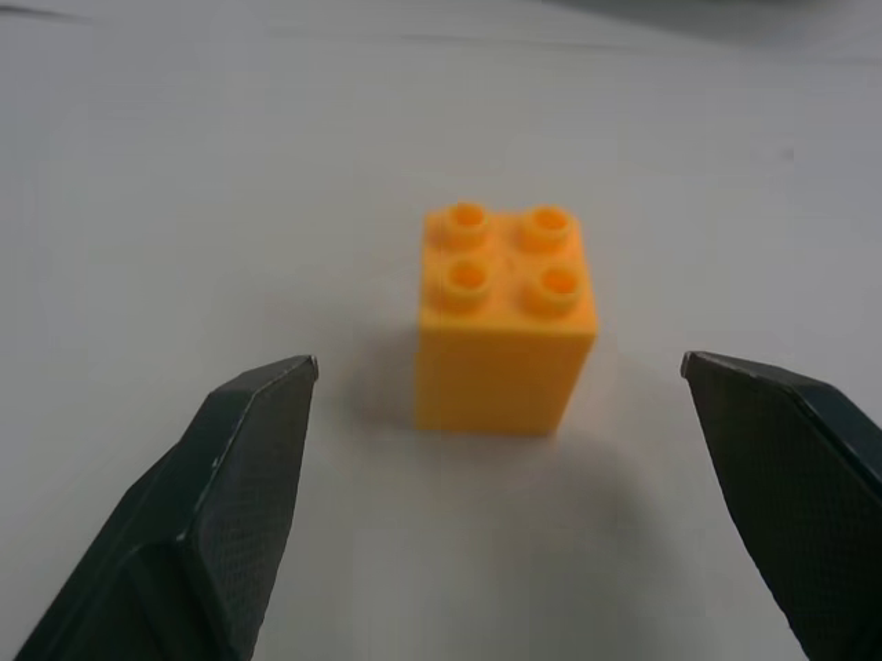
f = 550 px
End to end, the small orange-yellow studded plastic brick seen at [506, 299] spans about 4.6 cm.
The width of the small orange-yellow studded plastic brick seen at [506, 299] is 3.1 cm.
